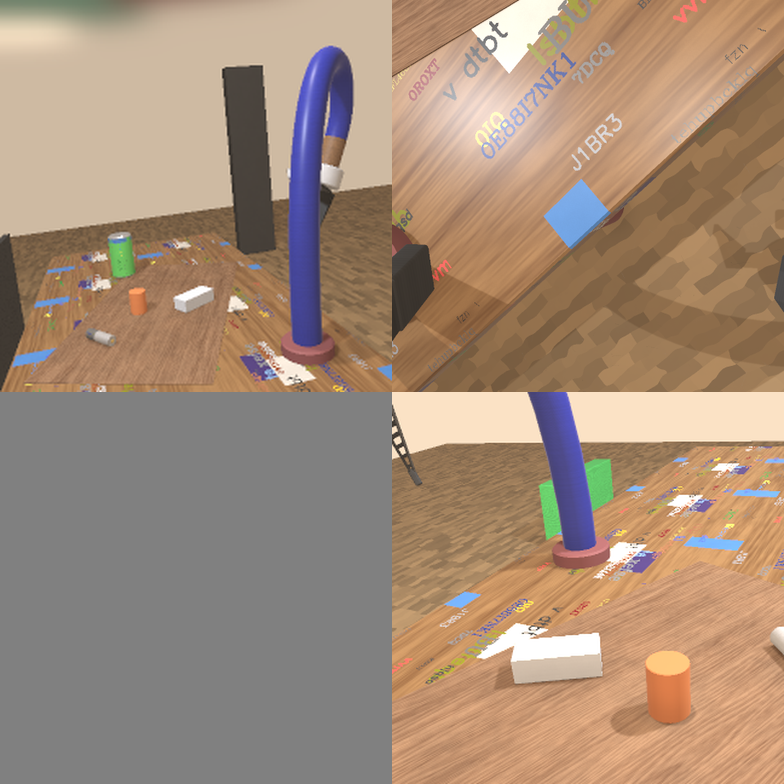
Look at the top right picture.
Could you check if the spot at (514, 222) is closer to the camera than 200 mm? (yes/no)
No
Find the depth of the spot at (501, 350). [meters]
~1.076 m
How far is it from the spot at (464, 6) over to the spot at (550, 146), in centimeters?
~13.3 cm
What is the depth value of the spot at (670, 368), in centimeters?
~89.6 cm
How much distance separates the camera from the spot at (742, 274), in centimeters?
~82.0 cm
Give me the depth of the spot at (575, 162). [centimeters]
~28.0 cm
